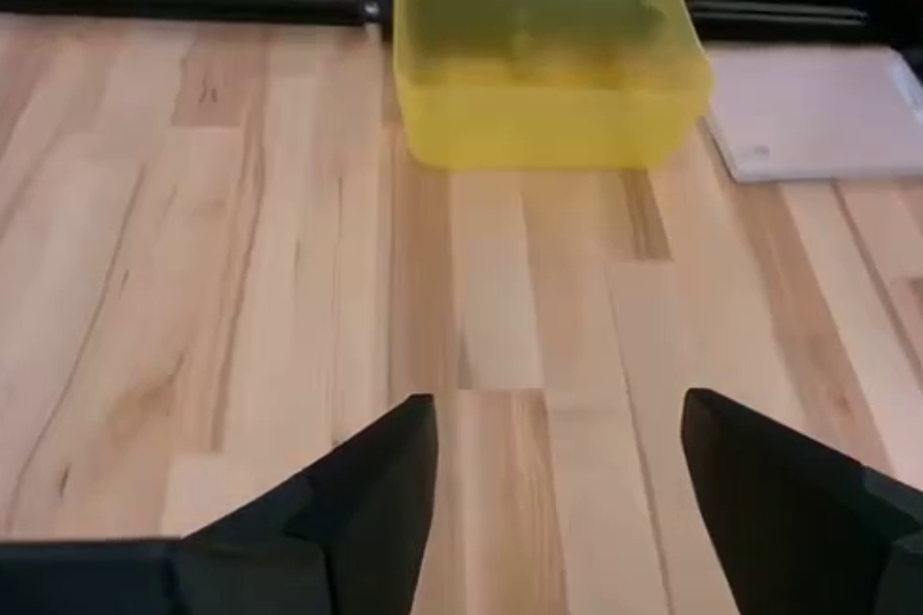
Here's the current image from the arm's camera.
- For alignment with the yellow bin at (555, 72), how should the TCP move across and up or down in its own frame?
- right: 25 mm, then up: 67 mm
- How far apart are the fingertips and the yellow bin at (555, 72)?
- 381 mm
